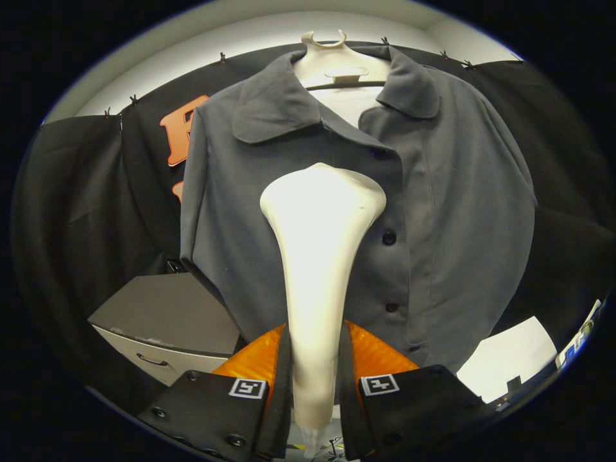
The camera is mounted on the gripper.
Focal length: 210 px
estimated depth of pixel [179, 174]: 33.5 inches
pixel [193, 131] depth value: 8.1 inches
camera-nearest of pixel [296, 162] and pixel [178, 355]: pixel [296, 162]
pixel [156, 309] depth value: 14.6 inches
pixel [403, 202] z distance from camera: 7.8 inches
